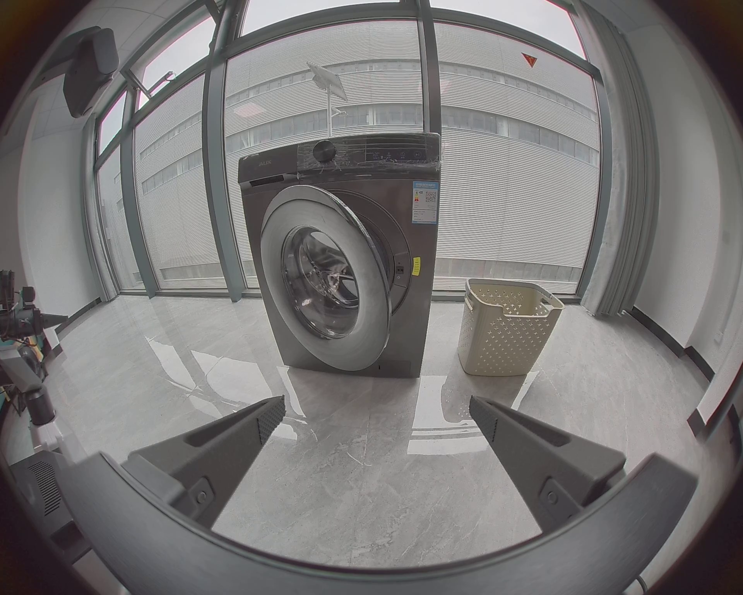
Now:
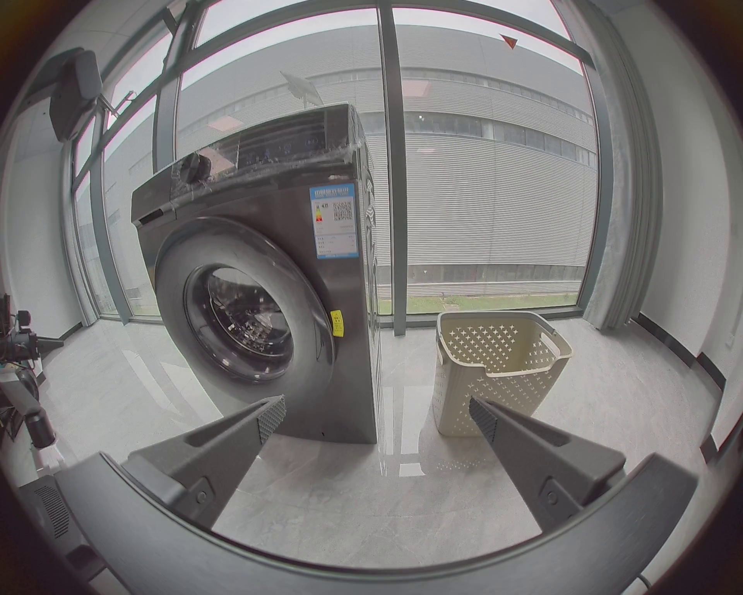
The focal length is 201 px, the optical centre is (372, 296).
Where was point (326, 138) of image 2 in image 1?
[426, 154]
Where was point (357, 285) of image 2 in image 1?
[433, 241]
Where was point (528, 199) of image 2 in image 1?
[535, 199]
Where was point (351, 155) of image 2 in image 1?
[439, 166]
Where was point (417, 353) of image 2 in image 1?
[442, 319]
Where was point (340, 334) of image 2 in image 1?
[416, 274]
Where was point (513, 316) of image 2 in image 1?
[521, 285]
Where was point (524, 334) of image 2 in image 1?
[529, 300]
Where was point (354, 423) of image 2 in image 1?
[407, 354]
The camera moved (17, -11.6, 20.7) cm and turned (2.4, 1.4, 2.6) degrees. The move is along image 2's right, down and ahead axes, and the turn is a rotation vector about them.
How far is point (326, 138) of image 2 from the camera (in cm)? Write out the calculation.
In image 1: (426, 154)
Lens distortion: too large to triangulate
Depth ~ 23.1 cm
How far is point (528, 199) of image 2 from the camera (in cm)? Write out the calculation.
In image 1: (535, 199)
Lens distortion: too large to triangulate
Depth ~ 86.3 cm
